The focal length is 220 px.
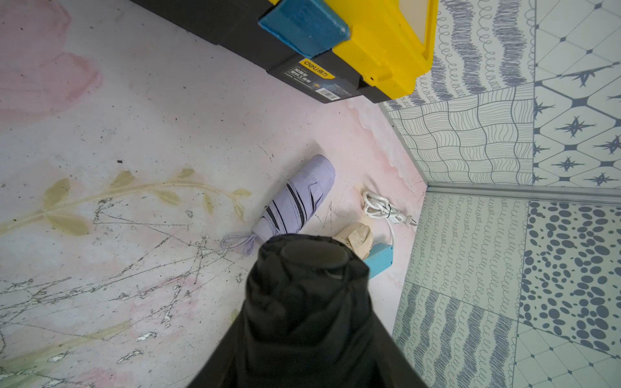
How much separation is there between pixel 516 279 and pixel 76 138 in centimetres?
91.0

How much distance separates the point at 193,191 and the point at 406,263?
66.6 centimetres

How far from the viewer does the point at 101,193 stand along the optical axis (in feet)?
0.680

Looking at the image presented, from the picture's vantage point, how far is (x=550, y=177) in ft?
1.906

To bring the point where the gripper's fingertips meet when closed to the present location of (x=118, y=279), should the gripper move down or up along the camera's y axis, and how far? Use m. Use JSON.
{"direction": "down", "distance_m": 0.035}

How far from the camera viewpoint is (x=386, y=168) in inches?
22.58

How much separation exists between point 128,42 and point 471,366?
35.75 inches

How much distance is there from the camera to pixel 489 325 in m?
0.582

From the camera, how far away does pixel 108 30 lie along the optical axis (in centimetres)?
20.4

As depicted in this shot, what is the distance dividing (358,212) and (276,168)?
24.2 cm

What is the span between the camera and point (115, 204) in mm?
214

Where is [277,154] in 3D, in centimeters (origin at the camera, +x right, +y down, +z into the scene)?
(-4.5, -5.0, 34.0)

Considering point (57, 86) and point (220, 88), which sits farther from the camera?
point (220, 88)

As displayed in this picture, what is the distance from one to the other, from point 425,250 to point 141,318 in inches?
31.72

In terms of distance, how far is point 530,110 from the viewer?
44.1 cm

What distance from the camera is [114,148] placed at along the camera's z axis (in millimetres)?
212

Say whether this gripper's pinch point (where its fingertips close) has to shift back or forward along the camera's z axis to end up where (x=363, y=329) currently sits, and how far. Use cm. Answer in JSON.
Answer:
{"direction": "back", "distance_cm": 2.8}

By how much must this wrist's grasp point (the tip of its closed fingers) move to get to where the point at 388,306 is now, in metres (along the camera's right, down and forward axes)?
(0.238, 0.266, 0.532)

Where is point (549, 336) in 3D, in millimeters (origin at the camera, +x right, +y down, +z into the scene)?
(571, 324, 512)

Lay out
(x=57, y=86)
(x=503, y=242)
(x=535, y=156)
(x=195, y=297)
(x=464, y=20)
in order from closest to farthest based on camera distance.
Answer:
(x=57, y=86)
(x=195, y=297)
(x=464, y=20)
(x=535, y=156)
(x=503, y=242)

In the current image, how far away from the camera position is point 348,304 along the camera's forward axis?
0.060 metres

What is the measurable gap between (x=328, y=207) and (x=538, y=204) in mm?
659

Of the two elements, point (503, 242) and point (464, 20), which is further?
point (503, 242)

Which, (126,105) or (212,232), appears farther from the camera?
(212,232)

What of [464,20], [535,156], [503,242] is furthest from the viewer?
[503,242]

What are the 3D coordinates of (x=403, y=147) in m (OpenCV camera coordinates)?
(0.285, -0.113, 0.637)

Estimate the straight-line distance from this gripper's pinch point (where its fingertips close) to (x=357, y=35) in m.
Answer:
0.220
